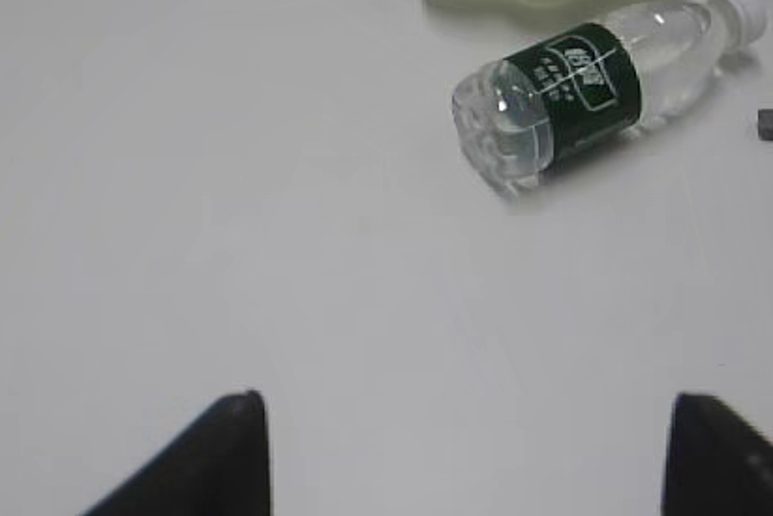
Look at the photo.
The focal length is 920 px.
**Question:** If you push the bottle located at x=636, y=66 toward the centre of the photo, on which side of it are you, right or left?
**Answer:** right

**Question:** Looking at a transparency of this image from the side where it reads correctly, is the bottle located at x=636, y=66 to the right or left?
**Answer:** right

